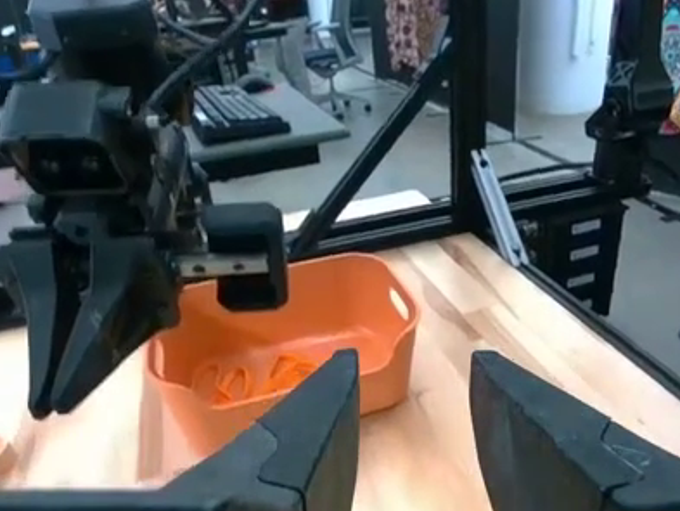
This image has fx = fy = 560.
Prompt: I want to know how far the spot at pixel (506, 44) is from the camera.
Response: ~361.0 cm

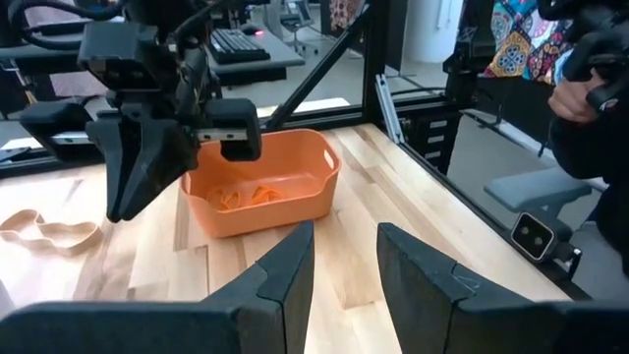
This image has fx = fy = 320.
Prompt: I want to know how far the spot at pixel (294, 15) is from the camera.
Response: ~478.7 cm

